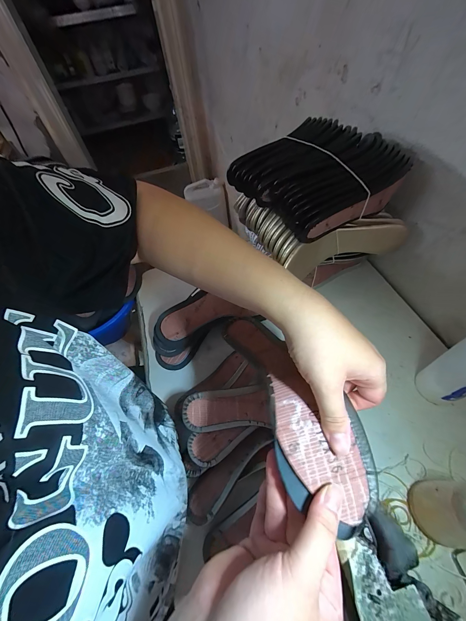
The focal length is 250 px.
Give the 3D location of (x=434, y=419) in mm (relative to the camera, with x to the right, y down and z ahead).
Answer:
(303, 164, 376)

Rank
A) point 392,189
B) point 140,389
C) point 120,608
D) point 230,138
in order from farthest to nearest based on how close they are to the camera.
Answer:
point 230,138
point 392,189
point 140,389
point 120,608

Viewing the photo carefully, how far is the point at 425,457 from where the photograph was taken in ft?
1.151

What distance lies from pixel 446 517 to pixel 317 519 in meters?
0.250

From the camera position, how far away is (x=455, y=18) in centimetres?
28.8

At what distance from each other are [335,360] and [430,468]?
1.003 ft

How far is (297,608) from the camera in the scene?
0.455ft

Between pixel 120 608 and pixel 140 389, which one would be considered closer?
pixel 120 608

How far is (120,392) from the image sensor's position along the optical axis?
0.282 meters

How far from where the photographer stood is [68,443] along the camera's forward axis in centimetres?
17.9

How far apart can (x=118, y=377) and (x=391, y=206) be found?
51.6 centimetres

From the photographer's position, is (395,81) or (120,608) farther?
(395,81)

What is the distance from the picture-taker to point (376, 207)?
0.375 metres

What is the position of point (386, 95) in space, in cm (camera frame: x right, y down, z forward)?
(24.6, -34.3, 40.0)

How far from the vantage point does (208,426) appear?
13.53 inches

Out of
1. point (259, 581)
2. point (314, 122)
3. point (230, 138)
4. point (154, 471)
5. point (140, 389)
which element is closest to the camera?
point (259, 581)

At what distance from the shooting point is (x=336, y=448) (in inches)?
7.78

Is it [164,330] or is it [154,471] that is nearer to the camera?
[154,471]

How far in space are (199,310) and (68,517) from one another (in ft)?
1.133

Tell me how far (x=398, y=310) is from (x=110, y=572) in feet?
1.785

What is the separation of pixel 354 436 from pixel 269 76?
0.961 meters

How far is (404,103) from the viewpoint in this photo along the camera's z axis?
38.6cm

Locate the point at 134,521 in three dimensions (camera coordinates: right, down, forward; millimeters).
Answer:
(-82, 174, 207)
